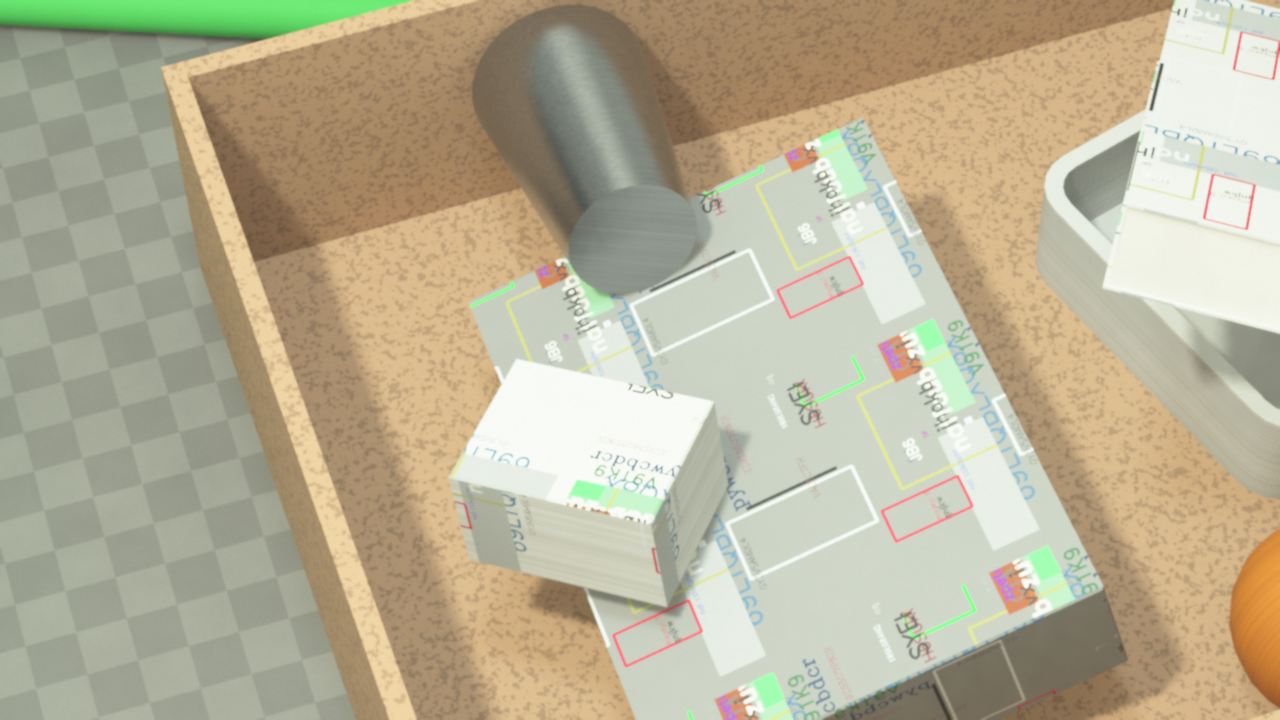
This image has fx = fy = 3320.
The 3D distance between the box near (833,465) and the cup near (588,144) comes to 0.15 m.
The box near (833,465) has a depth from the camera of 1.17 m.
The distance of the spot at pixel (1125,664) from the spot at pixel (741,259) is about 0.20 m.
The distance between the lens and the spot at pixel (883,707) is 1.13 m.
